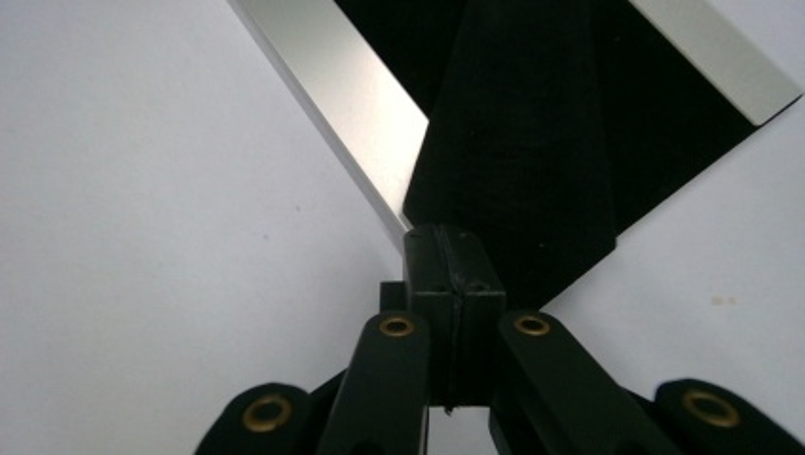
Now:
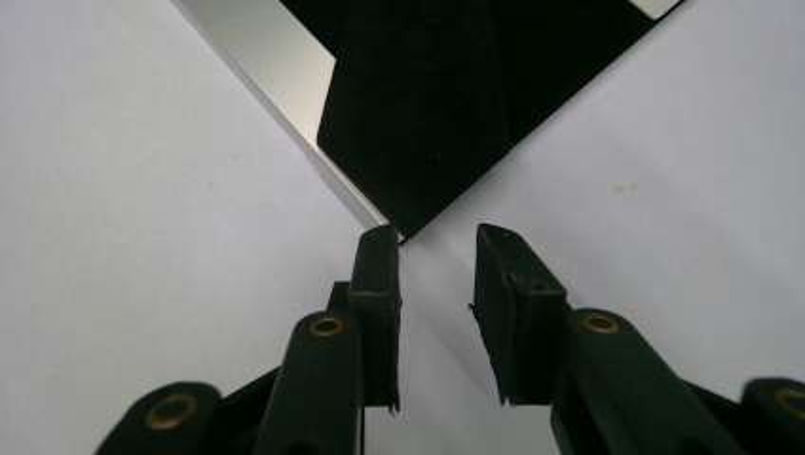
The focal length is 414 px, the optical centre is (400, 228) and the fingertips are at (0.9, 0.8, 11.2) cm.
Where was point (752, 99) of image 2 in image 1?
out of view
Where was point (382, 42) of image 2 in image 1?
[479, 106]
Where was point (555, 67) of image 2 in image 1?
[657, 160]
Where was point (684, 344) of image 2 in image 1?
out of view
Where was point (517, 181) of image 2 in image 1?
[610, 278]
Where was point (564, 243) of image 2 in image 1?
[659, 355]
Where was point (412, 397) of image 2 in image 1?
out of view
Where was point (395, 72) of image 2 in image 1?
[492, 141]
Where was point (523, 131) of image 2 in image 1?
[624, 226]
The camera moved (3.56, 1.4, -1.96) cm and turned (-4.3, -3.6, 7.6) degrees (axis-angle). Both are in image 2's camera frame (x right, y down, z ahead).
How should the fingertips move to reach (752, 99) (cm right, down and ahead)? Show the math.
In image 1: out of view, so can't triangulate
Depth by eye ≈ 15.7 cm
Right of the camera ≈ 13.5 cm
Down from the camera ≈ -5.0 cm
Offset = (right, down, depth) - fingertips = (13.5, -5.0, 15.7) - (0.9, 0.8, 11.2) = (12.6, -5.8, 4.5) cm
Would the fingertips close on that exact spot? no
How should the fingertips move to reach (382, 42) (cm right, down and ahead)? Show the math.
In image 1: (479, 106)
Lens distortion: small
Corrected for the turn = (479, 106) rotated by (4.3, 3.6, -7.6) degrees = (489, 58)
Shift in x = 489 - 382 = 107 px
Pixels from centre = 489 - 400 = 89 px
Depth = (focal length * move right - pixels from centre * move ahead) / shift = (414 * 3.56 - 89 * (-1.96)) / 107 = (1473.84 - (-174.44)) / 107 = 1648.28 / 107 = 15.4 cm
Right of the camera = (x - centre x) * depth / focal length = (382 - 400) * 15.4 / 414 = -0.7 cm
Down from the camera = (y - centre y) * depth / focal length = (42 - 228) * 15.4 / 414 = -6.9 cm
Offset = (right, down, depth) - fingertips = (-0.7, -6.9, 15.4) - (0.9, 0.8, 11.2) = (-1.6, -7.7, 4.2) cm
Would the fingertips close on that exact spot? no
